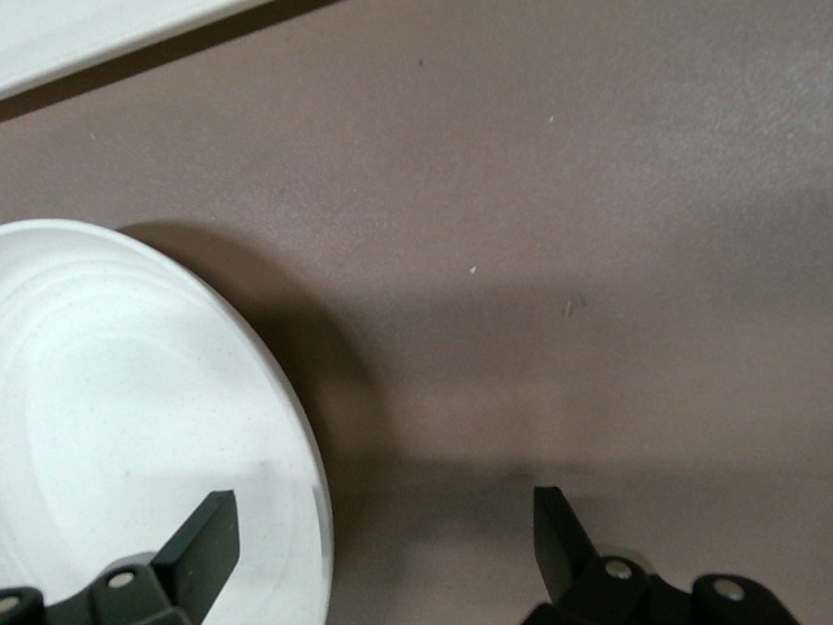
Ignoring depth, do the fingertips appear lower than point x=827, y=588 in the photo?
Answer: No.
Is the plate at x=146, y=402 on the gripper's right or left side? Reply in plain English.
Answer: Easy: left.
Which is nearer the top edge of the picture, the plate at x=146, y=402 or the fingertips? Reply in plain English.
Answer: The plate at x=146, y=402 is closer to the top edge than the fingertips.
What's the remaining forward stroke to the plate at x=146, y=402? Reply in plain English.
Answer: 1.1 inches.
